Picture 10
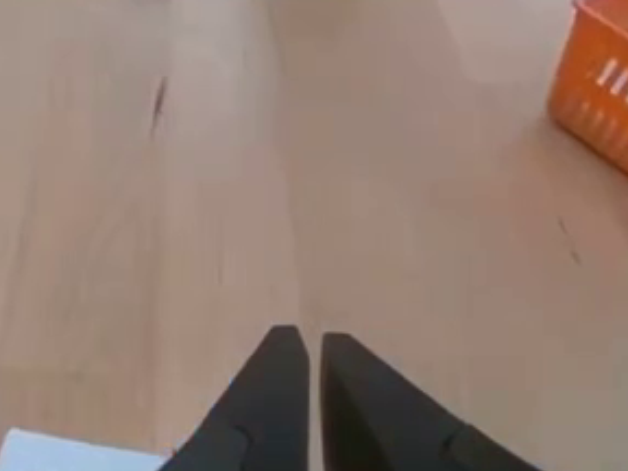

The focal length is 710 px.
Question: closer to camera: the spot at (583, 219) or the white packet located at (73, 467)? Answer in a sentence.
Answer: In this photo, of the spot at (583, 219) and the white packet located at (73, 467), the one closer to the camera is the white packet located at (73, 467).

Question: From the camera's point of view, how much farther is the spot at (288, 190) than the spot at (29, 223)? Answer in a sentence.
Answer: Compared with the spot at (29, 223), the spot at (288, 190) is farther from the lens by 3.9 cm.

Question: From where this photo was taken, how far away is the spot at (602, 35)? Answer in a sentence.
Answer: The estimated depth of the spot at (602, 35) from the camera is 29.9 cm.

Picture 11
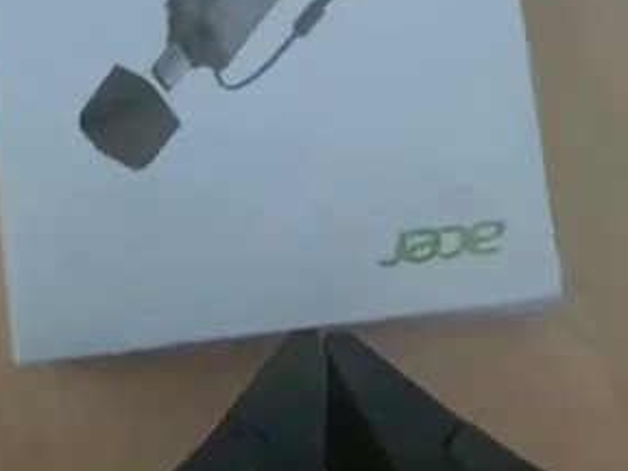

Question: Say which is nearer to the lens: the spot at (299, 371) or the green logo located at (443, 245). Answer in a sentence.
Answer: Of the spot at (299, 371) and the green logo located at (443, 245), nearest the camera position is the spot at (299, 371).

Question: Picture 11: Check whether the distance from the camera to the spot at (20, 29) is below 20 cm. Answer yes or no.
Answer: yes

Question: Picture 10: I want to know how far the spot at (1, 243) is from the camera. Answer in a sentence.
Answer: The spot at (1, 243) has a depth from the camera of 22.3 cm.

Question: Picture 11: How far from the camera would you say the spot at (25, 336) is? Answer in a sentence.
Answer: The camera sees the spot at (25, 336) at a depth of 10.9 cm.

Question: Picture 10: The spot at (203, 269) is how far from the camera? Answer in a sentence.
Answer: The distance from the camera to the spot at (203, 269) is 23.6 cm.

